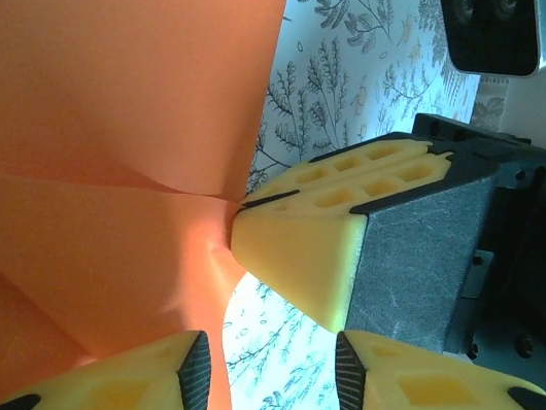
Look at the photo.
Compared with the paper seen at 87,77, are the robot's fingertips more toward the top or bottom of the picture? bottom
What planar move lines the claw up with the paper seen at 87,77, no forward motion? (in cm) 3.5 to the left / 6.0 up
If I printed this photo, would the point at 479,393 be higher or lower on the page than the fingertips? lower
